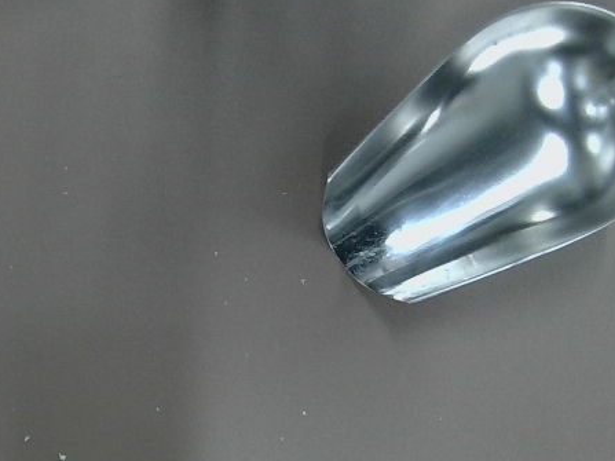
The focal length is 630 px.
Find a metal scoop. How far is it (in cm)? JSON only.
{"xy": [508, 152], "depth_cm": 28.1}
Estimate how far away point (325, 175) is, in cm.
30.6
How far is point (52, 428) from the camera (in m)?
0.308
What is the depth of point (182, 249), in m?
0.306
